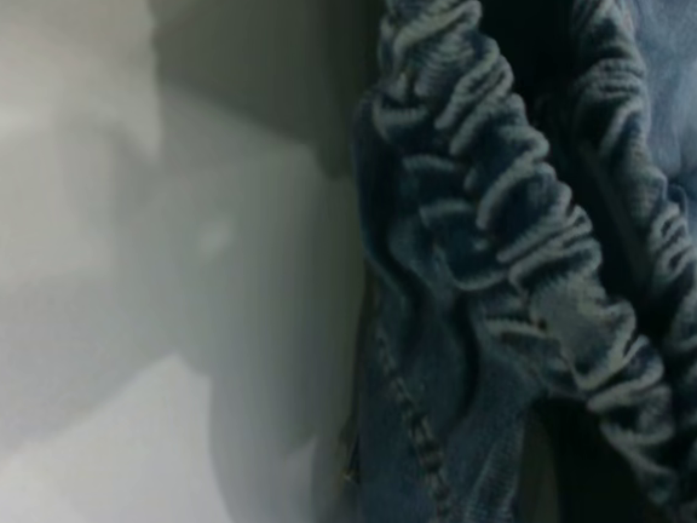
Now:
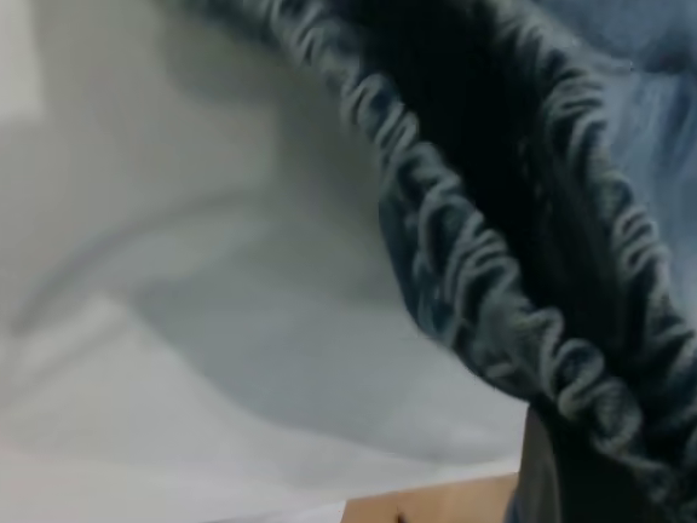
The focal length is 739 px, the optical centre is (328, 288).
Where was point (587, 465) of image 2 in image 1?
on the gripper
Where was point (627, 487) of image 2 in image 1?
on the gripper
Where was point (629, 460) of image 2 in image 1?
on the gripper
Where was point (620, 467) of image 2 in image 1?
on the gripper
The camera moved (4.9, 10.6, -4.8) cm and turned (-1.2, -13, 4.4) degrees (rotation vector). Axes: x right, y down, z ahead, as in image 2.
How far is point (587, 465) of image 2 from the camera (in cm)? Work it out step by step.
In image 1: it moves with the camera, so can't triangulate
Estimated depth: about 10.4 cm
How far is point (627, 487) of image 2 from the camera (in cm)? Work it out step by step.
In image 1: it moves with the camera, so can't triangulate
Estimated depth: about 10.2 cm
